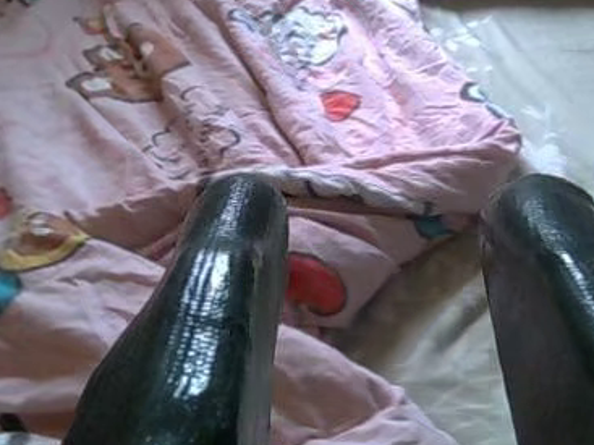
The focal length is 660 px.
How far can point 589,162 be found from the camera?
2.130 ft

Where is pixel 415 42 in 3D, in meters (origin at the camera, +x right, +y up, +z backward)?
(0.149, 0.228, -0.806)

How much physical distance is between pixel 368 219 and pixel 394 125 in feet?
0.775

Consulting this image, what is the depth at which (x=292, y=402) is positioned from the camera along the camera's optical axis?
0.381 metres

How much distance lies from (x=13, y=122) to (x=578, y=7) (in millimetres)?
813

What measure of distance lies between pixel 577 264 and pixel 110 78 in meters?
0.824

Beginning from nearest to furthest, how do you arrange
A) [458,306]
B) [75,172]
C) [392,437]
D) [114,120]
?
[392,437] < [458,306] < [75,172] < [114,120]

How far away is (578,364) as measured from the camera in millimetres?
66

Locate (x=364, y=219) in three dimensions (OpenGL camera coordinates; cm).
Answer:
(5.2, 0.3, -49.4)

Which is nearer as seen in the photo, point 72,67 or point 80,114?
point 80,114

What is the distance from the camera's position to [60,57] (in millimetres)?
874

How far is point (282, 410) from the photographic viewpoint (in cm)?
38.0

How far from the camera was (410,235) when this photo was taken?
0.518 m

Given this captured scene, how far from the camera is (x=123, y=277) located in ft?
1.413

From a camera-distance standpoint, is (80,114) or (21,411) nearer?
(21,411)

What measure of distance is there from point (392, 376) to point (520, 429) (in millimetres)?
376

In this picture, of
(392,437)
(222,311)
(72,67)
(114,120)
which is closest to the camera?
(222,311)

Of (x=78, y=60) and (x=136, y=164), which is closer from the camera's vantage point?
(x=136, y=164)

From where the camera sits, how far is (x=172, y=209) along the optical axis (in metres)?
0.484

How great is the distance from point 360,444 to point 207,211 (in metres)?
0.302

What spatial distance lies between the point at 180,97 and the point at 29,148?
0.539 ft

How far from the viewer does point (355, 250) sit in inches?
18.59

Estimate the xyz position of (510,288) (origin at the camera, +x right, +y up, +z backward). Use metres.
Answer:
(0.030, -0.009, -0.089)
